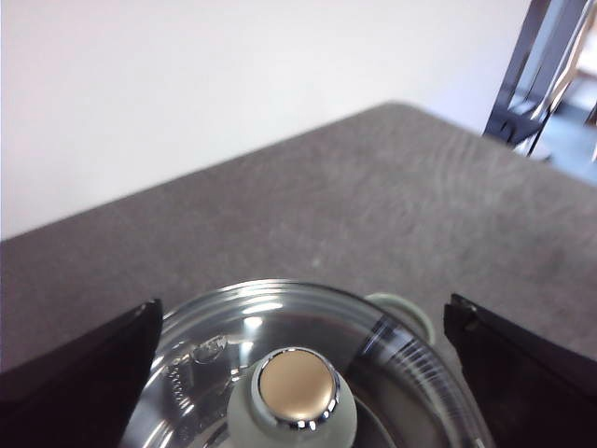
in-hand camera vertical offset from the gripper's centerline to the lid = down: 87 mm
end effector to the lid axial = 77 mm
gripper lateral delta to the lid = right: 9 mm
